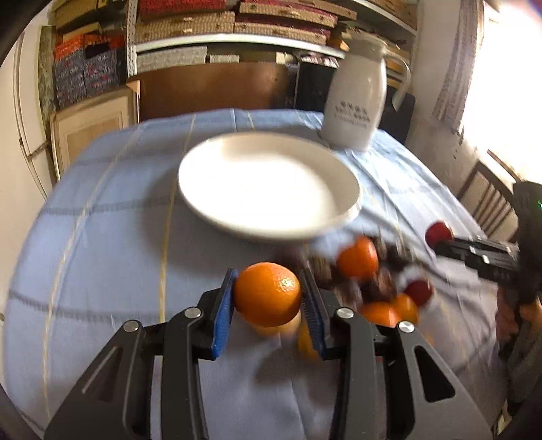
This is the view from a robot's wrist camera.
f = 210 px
how far point (166, 147) from point (428, 225)
(Unit: cm)
Roughly 52.5 centimetres
With point (428, 225) as zero, what's the depth of point (340, 51), in cm?
Roughly 61.0 centimetres
In terms of depth, which comes first from the camera: point (295, 188) or point (380, 172)?
Point (295, 188)
How far are point (340, 51) and point (295, 188) from each other, in cm?
Roughly 123.1 centimetres
how much further back is point (166, 147) compared to point (279, 320)
(Unit: cm)
Roughly 27.8 centimetres
Could you estimate how far point (221, 148) is from the camera, in cm?
Roughly 33.3 centimetres
